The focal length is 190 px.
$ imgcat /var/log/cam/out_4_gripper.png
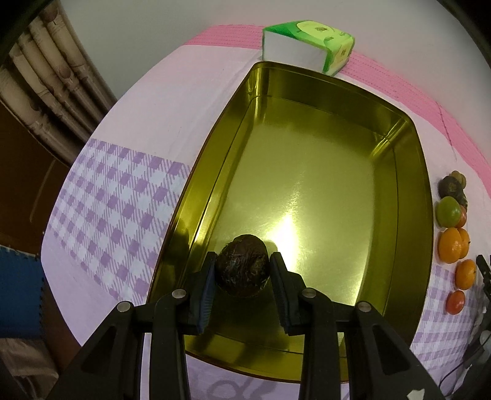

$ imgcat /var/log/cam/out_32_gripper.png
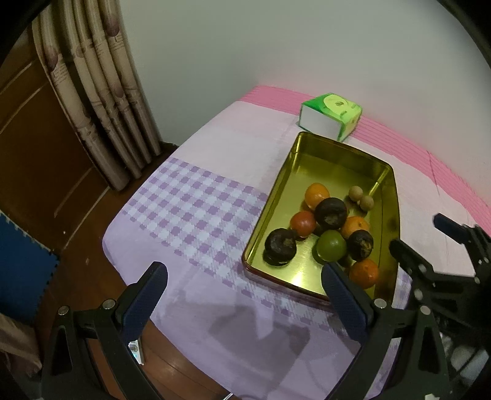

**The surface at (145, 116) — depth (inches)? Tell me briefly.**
33.7 inches or so.

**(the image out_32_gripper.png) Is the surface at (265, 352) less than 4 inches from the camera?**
no

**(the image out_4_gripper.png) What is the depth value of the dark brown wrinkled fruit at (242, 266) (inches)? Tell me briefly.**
Roughly 4.1 inches.

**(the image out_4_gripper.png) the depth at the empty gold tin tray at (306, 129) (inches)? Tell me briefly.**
Looks like 6.8 inches.

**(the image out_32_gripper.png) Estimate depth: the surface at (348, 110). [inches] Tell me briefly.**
12.2 inches.

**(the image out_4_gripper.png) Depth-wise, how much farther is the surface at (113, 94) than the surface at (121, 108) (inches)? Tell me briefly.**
Roughly 18.8 inches farther from the camera.

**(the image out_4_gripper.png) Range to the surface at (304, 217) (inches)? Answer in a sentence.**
The depth is 5.8 inches.

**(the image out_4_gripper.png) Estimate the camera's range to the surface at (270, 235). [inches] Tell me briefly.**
5.6 inches or so.

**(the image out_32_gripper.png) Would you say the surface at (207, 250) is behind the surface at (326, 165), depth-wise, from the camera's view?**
no

